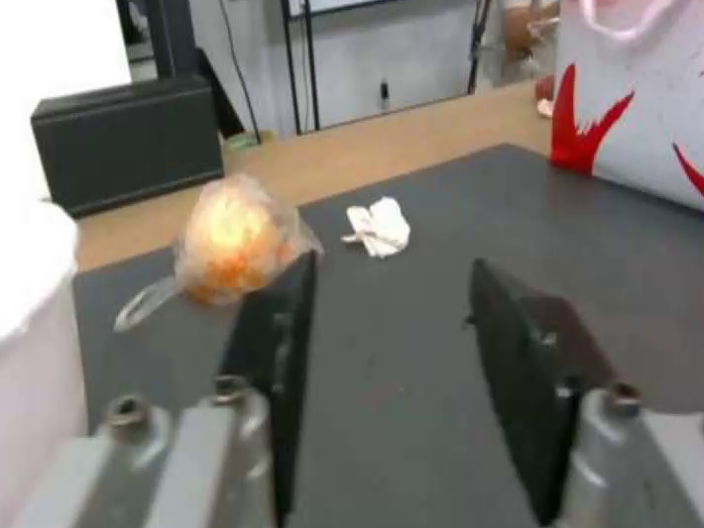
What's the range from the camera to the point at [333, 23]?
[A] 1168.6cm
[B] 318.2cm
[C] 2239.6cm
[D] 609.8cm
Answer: B
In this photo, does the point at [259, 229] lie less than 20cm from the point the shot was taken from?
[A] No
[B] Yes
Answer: A
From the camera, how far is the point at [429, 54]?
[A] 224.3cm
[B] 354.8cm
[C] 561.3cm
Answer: B
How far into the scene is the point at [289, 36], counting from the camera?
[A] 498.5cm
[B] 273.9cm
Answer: B
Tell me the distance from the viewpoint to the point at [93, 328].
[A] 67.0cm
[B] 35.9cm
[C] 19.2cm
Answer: B
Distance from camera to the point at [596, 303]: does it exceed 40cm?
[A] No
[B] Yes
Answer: A
